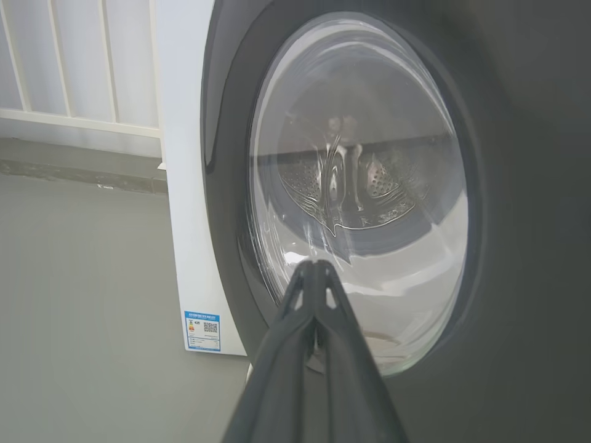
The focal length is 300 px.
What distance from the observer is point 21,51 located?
3.747 ft

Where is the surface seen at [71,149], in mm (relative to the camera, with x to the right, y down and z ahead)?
(-1000, -324, 1423)

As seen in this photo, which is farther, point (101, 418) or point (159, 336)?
point (159, 336)

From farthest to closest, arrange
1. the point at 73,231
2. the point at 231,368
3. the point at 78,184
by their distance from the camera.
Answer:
the point at 78,184
the point at 73,231
the point at 231,368

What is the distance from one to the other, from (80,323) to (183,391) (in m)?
0.306

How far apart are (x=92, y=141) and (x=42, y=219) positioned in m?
0.475

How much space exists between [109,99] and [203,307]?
3.456ft

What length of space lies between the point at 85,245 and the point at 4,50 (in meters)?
0.853

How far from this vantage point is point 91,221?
109.0 centimetres

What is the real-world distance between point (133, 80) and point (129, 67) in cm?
4.5

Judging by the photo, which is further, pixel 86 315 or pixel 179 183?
pixel 86 315

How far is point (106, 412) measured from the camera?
0.553 meters

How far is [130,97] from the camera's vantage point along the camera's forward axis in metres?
1.213

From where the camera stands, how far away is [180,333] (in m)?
0.712

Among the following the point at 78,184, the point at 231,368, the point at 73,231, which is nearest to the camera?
the point at 231,368

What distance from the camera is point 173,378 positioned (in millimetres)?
619

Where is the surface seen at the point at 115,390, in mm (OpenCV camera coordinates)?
(-329, 310, 588)

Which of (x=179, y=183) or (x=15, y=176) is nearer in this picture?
(x=179, y=183)

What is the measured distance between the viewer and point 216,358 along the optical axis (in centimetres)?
66.3

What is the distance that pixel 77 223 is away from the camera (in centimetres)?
107.5

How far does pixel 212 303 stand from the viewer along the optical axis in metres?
0.576

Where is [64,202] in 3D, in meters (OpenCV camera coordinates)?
(-0.846, -0.070, 1.180)

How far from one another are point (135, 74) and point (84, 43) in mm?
192
